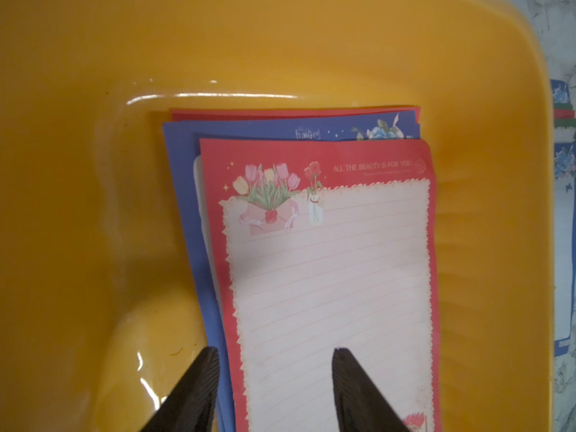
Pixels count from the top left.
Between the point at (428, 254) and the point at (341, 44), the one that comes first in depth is the point at (341, 44).
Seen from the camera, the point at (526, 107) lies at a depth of 14.2 centimetres.
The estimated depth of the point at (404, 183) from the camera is 17.5 centimetres.
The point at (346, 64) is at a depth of 13.0 centimetres.
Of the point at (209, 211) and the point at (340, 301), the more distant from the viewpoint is the point at (340, 301).
